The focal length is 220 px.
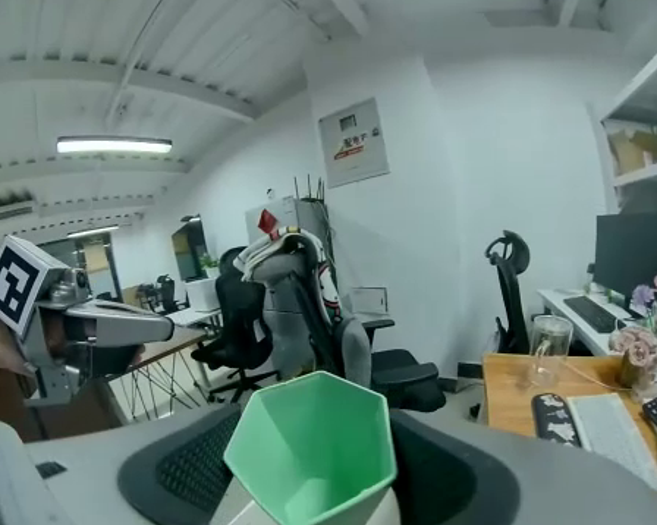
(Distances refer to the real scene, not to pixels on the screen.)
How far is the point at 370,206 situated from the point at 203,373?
6.364 ft

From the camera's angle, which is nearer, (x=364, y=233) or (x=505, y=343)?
(x=505, y=343)

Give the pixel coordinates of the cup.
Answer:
(311, 464)

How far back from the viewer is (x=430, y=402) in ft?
2.437

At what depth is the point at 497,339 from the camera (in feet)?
4.354

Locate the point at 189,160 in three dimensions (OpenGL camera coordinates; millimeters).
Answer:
(-2183, 1729, -3131)

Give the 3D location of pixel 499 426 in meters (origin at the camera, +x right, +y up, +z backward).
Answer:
(0.357, -0.311, -0.311)

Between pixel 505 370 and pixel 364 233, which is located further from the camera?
pixel 364 233

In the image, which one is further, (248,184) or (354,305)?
(248,184)

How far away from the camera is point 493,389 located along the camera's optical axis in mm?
424

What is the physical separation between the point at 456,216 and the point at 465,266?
1.128 ft

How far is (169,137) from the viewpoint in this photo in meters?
2.360

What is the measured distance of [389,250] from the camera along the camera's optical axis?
1.548 meters

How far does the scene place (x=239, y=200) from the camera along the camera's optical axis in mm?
2593

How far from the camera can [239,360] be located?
1288 mm

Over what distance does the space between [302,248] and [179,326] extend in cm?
118.8

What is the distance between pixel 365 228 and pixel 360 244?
126mm

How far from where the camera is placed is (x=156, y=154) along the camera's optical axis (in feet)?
8.648
